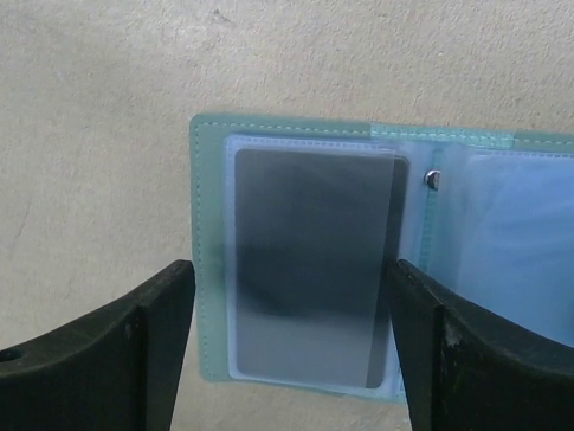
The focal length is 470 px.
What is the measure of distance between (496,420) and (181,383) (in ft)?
0.49

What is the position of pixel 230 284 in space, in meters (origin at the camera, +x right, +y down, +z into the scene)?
(-0.021, 0.026, 0.172)

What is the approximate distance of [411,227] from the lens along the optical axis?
0.503 ft

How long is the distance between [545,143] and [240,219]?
101mm

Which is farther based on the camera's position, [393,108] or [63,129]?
[63,129]

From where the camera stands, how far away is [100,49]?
156 millimetres

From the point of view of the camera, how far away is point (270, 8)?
143 millimetres

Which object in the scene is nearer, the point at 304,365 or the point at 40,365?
the point at 40,365

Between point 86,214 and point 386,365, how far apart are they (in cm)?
12.6

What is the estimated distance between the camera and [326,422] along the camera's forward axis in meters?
0.19

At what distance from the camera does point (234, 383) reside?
7.41 inches

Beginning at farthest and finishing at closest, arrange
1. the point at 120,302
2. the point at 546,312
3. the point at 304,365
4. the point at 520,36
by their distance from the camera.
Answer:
the point at 304,365, the point at 546,312, the point at 520,36, the point at 120,302

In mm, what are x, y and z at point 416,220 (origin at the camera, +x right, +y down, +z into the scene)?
(43, 2, 153)

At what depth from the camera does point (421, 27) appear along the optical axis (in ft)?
0.45

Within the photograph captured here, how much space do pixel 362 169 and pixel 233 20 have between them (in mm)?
62

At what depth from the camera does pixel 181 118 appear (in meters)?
0.16

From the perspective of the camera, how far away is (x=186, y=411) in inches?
7.76

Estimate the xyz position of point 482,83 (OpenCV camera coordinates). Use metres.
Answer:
(0.059, -0.040, 0.139)

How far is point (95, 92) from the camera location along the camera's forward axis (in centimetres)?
16.1

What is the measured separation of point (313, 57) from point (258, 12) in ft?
0.07

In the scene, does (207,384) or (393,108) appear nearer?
(393,108)

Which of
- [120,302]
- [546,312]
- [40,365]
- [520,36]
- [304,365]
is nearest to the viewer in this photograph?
[40,365]

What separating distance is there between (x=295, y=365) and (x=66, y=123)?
0.12 m
